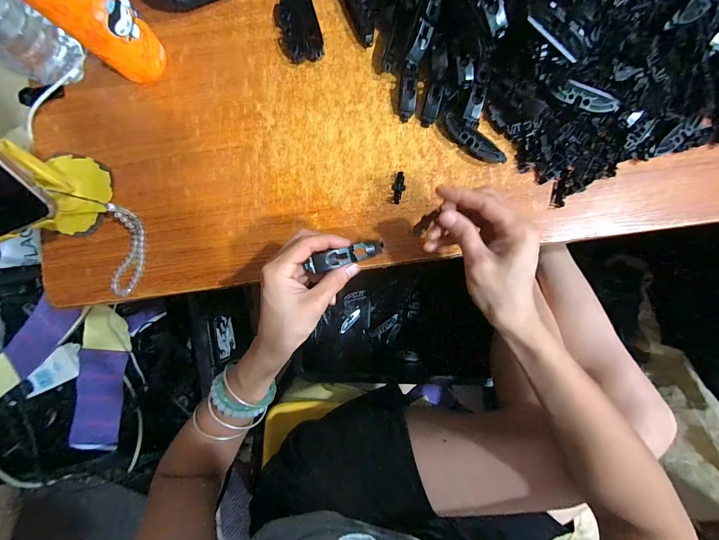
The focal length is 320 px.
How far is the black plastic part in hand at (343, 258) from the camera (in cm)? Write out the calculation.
Endpoints: (303, 267), (383, 247)
Real size ≈ 7.8 cm
Apparent size = √((383 - 303)² + (267 - 247)²) = 82 px
Distance = focal length × real size / apparent size = 320 × 7.8 / 82 = 30.4 cm
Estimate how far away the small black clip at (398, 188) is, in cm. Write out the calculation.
Endpoints: (398, 171), (398, 204)
Real size ≈ 3.7 cm
Apparent size = 204 - 171 = 33 px
Distance = focal length × real size / apparent size = 320 × 3.7 / 33 = 35.9 cm
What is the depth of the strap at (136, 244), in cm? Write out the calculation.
Endpoints: (120, 206), (125, 298)
Real size ≈ 10.1 cm
Apparent size = √((125 - 120)² + (298 - 206)²) = 92 px
Distance = focal length × real size / apparent size = 320 × 10.1 / 92 = 35.1 cm
